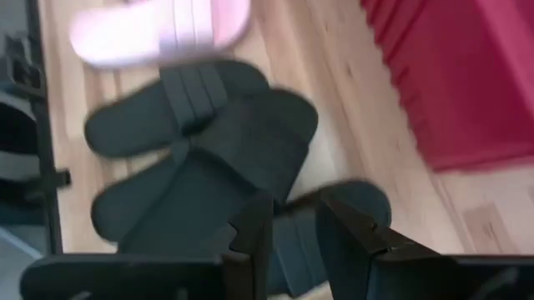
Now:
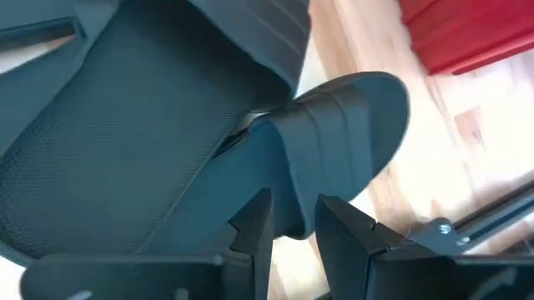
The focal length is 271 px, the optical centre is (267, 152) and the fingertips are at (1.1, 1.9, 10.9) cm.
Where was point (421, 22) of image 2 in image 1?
[421, 130]
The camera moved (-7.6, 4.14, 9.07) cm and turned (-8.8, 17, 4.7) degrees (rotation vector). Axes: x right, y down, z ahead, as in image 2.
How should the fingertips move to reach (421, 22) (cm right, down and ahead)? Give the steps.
In image 1: (421, 130)
Lens distortion: small
Without the rotation = (421, 130) rotated by (8.8, -17, -4.7) degrees = (326, 83)
Parallax in x = 326 − 421 = -95 px
Pixels from centre = 326 − 267 = 59 px
Depth = (focal length × move right − pixels from centre × move ahead) ÷ parallax = (271 × (-7.6) − 59 × 9.07) ÷ (-95) = (-2059.6 − 535.13) ÷ (-95) = -2594.73 ÷ (-95) = 27.3 cm
Right of the camera ≈ 15.7 cm
Down from the camera ≈ -13.3 cm
From the fingertips = (right, down, depth) − fingertips = (15.7, -13.3, 27.3) − (1.1, 1.9, 10.9) = (14.6, -15.2, 16.4) cm
Between the fingers? no
